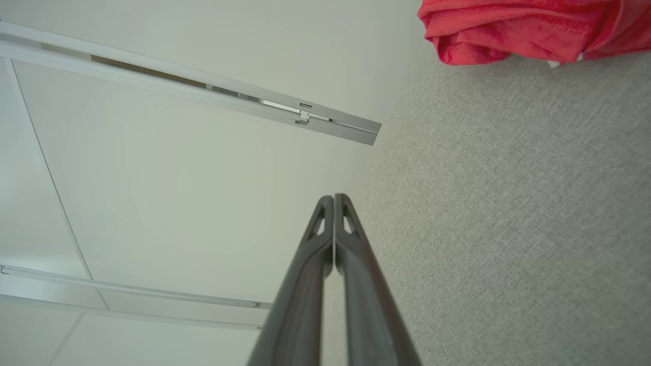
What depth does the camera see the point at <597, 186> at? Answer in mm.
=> 122 millimetres from the camera.
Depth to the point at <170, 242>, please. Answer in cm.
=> Somewhere near 100.8 centimetres.
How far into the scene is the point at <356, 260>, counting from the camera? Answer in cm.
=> Estimated at 7.4 centimetres.
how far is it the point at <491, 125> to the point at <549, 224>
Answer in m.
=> Looks like 0.086 metres.
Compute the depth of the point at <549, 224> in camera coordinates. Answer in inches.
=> Depth: 5.5 inches.
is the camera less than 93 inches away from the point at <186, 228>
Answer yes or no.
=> Yes.
